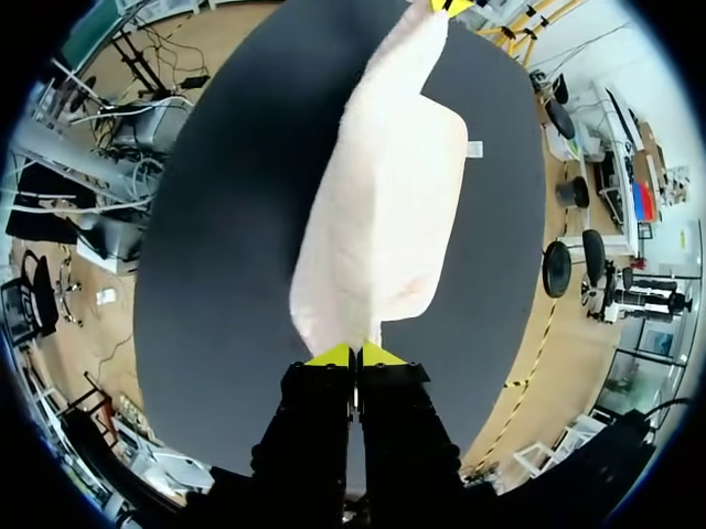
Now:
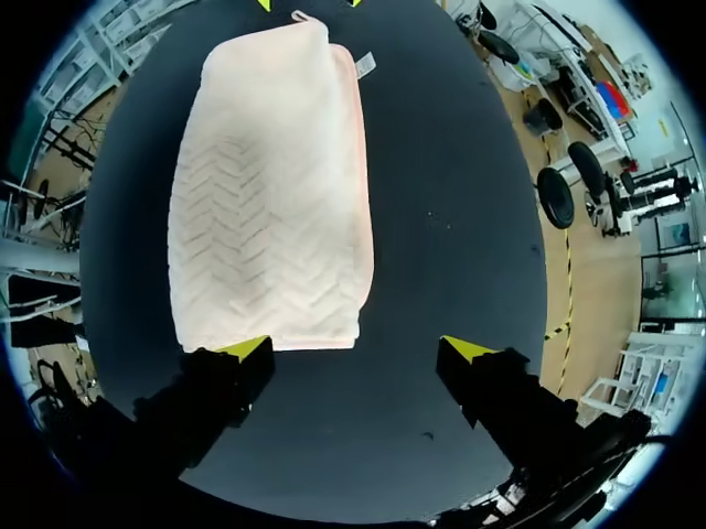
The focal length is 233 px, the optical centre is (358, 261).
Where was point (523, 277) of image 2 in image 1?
[511, 327]
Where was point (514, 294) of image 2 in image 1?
[501, 337]
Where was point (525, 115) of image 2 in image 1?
[559, 185]
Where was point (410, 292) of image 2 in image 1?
[446, 314]
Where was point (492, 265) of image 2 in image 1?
[495, 313]
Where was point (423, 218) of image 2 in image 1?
[469, 272]
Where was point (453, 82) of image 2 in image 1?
[521, 174]
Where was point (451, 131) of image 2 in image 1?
[505, 216]
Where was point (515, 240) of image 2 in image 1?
[515, 303]
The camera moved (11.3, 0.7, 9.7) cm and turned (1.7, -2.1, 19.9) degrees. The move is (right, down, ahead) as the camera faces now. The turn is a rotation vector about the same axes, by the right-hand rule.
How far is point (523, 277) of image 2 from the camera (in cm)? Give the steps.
In image 1: (511, 327)
Lens distortion: too large to triangulate
Depth ≈ 23.7 cm
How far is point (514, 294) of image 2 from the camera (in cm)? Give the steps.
In image 1: (501, 337)
Lens distortion: too large to triangulate
Depth ≈ 23.3 cm
